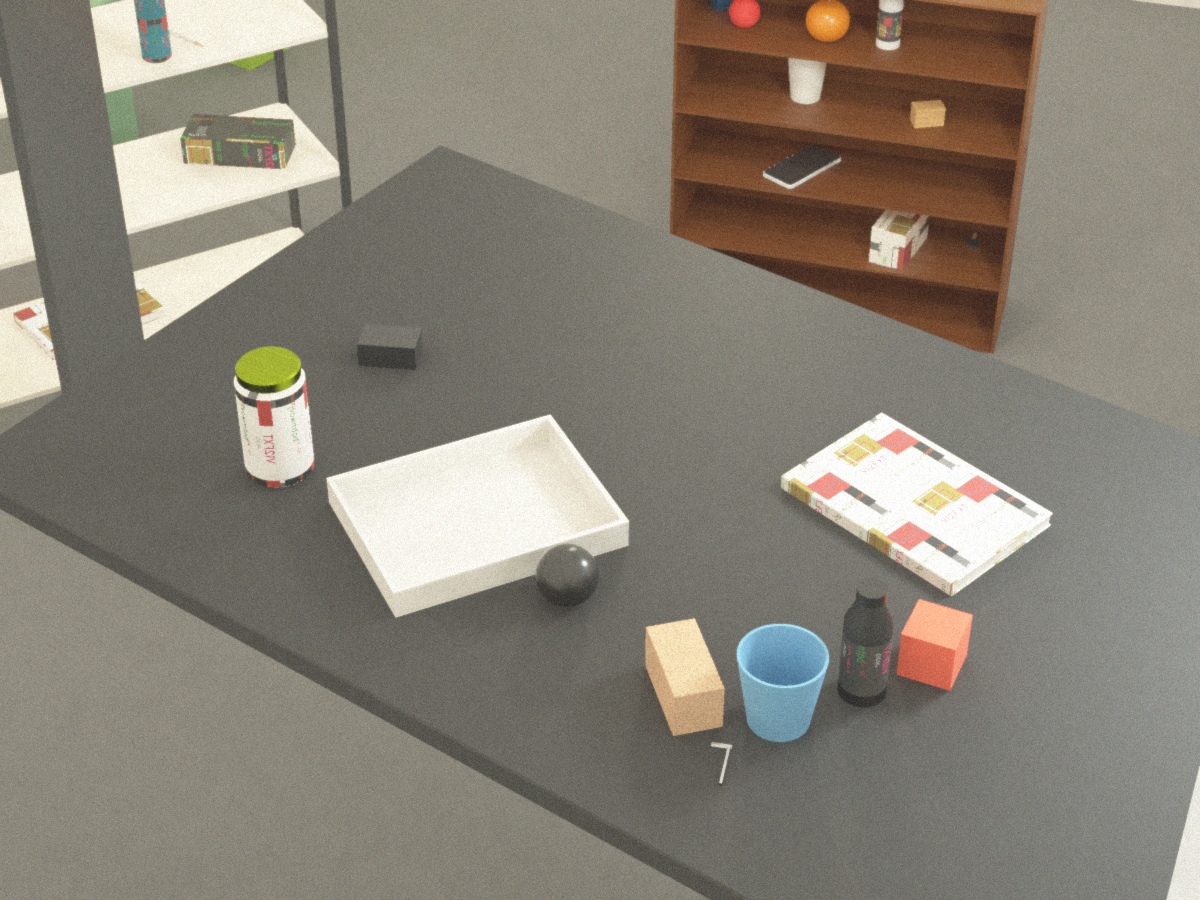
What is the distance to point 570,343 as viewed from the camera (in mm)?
2658

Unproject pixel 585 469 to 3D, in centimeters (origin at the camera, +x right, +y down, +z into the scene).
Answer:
(-1.6, 2.2, 241.0)

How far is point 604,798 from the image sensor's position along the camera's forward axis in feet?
6.80

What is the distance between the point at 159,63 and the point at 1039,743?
7.545 feet

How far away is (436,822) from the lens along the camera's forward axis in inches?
126.90

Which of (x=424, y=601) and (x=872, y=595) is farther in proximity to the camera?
(x=424, y=601)

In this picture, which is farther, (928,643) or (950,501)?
(950,501)

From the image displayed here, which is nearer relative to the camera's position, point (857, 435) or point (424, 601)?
point (424, 601)

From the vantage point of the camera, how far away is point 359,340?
2606 mm

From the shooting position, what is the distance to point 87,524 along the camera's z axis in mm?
2391

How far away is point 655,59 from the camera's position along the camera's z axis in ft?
16.63

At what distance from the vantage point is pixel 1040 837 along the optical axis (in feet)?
6.68

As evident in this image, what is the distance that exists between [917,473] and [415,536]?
0.57 m

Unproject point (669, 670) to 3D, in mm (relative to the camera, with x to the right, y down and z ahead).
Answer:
(68, 217, 2132)

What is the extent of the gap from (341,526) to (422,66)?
283.4 cm

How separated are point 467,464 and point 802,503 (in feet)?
1.26

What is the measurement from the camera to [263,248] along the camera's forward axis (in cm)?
442.2
